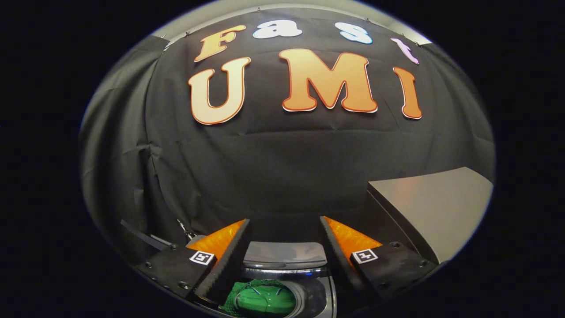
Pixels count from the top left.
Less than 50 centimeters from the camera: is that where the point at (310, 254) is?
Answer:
Yes.
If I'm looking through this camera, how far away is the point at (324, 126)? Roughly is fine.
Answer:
49 centimeters.
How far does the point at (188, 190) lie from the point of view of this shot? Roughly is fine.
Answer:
66 centimeters.
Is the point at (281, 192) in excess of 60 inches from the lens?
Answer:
No.
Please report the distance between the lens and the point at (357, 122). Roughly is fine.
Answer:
48 centimeters.
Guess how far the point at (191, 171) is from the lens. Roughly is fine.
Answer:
63 centimeters.
